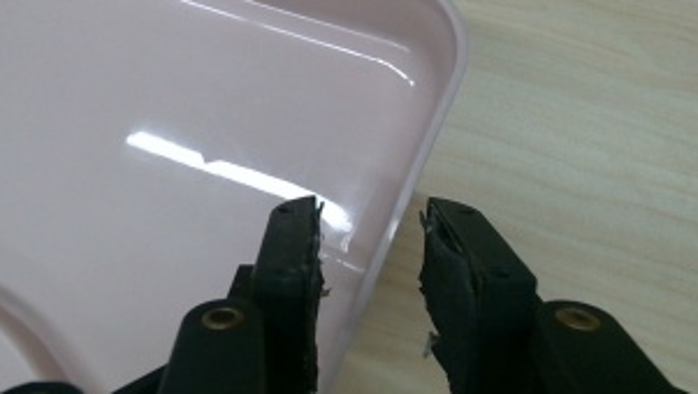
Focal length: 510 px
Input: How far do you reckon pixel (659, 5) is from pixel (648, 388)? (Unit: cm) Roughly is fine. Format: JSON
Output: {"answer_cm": 22}
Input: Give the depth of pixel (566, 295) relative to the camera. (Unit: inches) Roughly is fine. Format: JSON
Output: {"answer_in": 8}
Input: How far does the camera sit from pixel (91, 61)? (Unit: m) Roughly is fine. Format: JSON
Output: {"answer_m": 0.26}
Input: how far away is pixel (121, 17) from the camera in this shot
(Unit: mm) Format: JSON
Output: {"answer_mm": 262}
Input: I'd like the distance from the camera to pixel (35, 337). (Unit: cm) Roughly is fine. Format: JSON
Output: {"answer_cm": 24}
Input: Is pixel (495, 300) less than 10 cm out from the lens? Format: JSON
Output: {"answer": true}
